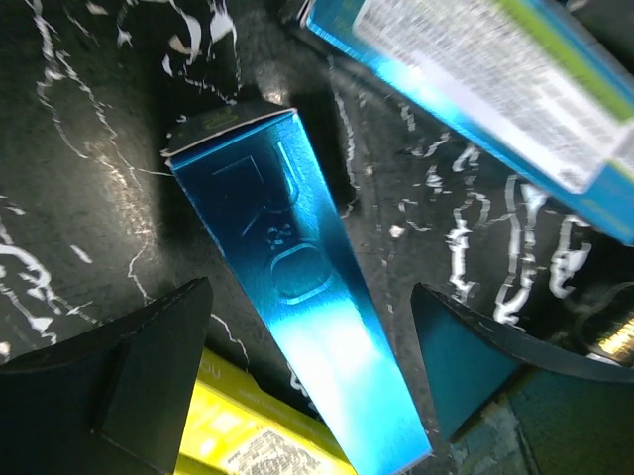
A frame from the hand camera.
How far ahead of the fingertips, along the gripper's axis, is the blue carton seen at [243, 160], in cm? 0.7
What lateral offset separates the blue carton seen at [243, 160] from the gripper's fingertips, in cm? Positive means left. 2.0
